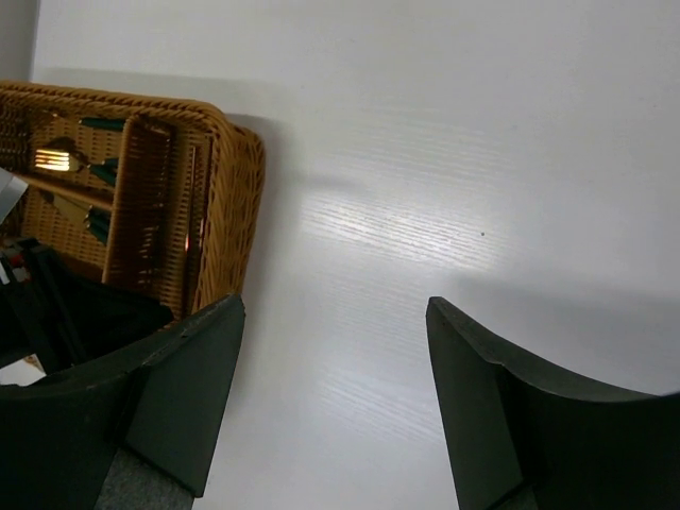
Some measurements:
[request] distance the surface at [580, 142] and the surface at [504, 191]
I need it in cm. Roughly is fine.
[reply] Measured in 3D, the distance from the surface at [580, 142] to the surface at [504, 191] is 6 centimeters.
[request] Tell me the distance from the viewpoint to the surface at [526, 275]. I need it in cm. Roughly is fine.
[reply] Measured from the camera, the surface at [526, 275] is 29 centimeters away.
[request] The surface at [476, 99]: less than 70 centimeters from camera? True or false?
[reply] True.
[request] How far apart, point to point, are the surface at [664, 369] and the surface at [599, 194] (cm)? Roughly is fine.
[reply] The distance of the surface at [664, 369] from the surface at [599, 194] is about 12 centimeters.
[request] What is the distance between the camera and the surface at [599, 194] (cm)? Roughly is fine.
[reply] In camera coordinates, the surface at [599, 194] has a depth of 27 centimeters.
